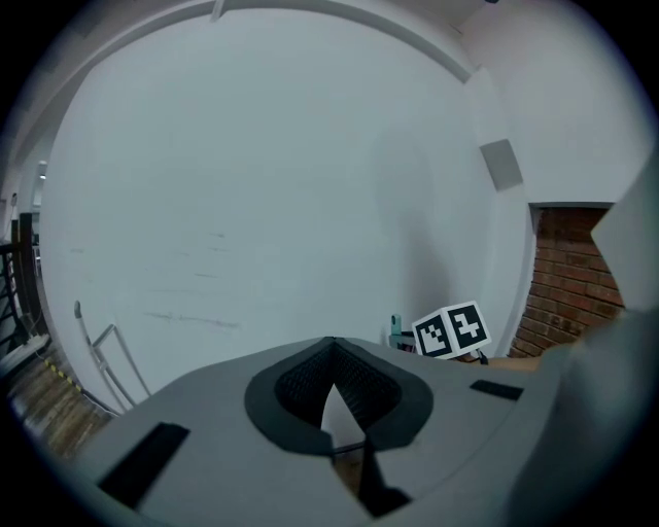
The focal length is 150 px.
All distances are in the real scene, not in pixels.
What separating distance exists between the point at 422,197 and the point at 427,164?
0.361ft

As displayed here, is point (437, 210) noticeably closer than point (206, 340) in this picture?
No

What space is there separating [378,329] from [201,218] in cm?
51.3

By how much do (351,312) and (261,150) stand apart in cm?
42.7

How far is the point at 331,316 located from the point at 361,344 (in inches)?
11.18

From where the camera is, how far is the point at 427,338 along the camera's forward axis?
18.7 centimetres

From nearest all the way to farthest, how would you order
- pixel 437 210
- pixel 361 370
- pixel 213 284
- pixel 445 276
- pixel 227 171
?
1. pixel 361 370
2. pixel 227 171
3. pixel 213 284
4. pixel 437 210
5. pixel 445 276

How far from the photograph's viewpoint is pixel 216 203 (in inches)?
10.52

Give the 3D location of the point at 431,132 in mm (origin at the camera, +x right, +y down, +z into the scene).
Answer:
(323, -414, 353)

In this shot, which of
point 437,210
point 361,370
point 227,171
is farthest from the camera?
point 437,210

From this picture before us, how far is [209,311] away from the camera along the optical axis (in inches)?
11.73

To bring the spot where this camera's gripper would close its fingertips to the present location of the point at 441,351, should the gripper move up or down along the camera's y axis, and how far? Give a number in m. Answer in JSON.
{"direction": "down", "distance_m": 0.064}

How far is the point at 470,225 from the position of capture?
1.456ft

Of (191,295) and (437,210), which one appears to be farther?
(437,210)

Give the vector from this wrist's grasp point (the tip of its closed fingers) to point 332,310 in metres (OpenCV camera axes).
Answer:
(-0.003, 0.063, 0.257)

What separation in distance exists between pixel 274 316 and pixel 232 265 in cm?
14.9

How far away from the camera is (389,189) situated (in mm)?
351

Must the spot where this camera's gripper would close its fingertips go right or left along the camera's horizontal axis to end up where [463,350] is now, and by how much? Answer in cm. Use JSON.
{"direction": "right", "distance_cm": 15.8}

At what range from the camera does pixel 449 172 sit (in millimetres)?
389

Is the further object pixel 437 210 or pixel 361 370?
pixel 437 210

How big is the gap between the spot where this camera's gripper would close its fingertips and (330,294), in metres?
0.25

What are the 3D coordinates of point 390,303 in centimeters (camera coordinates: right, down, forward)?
(16.6, 11.2, 40.3)

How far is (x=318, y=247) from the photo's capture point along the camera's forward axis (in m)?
0.34

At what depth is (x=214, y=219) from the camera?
0.892ft

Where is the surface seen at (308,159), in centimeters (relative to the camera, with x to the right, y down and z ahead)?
(-4.6, -22.3, 29.6)

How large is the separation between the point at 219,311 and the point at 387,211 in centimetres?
46.4

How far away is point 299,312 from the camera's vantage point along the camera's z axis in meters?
0.35
